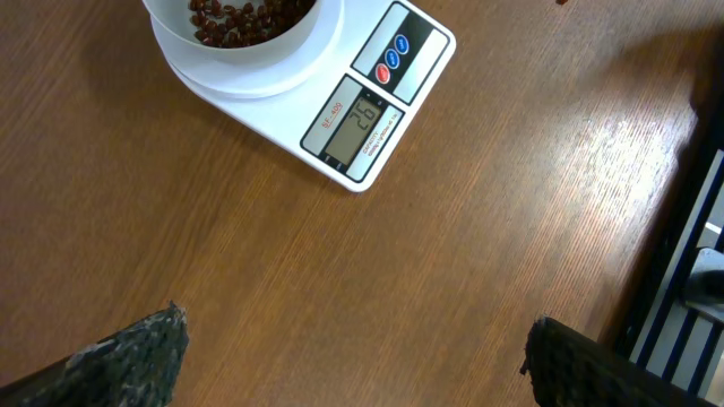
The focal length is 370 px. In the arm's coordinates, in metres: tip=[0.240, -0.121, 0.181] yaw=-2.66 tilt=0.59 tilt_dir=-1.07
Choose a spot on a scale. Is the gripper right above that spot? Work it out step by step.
Scale: at (330, 101)
Where the gripper would land: (363, 281)
Offset right in the picture ≈ -0.026 m
Offset up in the picture ≈ 0.136 m
Picture right, in the arm's axes = (cos(yaw), sin(yaw)) = (cos(-2.66), sin(-2.66)) = (-0.886, -0.463)
Picture up, in the arm's axes = (-sin(yaw), cos(yaw)) = (0.463, -0.886)
Move = offset right · picture right + offset up · picture up = -0.026 · (-0.886, -0.463) + 0.136 · (0.463, -0.886) = (0.086, -0.108) m
New position = tip + move = (0.240, -0.121) + (0.086, -0.108) = (0.326, -0.229) m
Distance to move = √(0.086² + (-0.108)²) = 0.138 m
Lined up (within 0.02 m)? 0.138 ≥ 0.02, so no
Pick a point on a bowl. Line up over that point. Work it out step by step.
Bowl: at (263, 50)
Where the gripper would land: (363, 281)
Offset right in the picture ≈ -0.062 m
Offset up in the picture ≈ 0.144 m
Picture right, in the arm's axes = (cos(yaw), sin(yaw)) = (cos(-2.66), sin(-2.66)) = (-0.886, -0.463)
Picture up, in the arm's axes = (-sin(yaw), cos(yaw)) = (0.463, -0.886)
Move = offset right · picture right + offset up · picture up = -0.062 · (-0.886, -0.463) + 0.144 · (0.463, -0.886) = (0.122, -0.099) m
New position = tip + move = (0.240, -0.121) + (0.122, -0.099) = (0.362, -0.220) m
Distance to move = √(0.122² + (-0.099)²) = 0.157 m
Lined up already (within 0.02 m)? 0.157 ≥ 0.02, so no
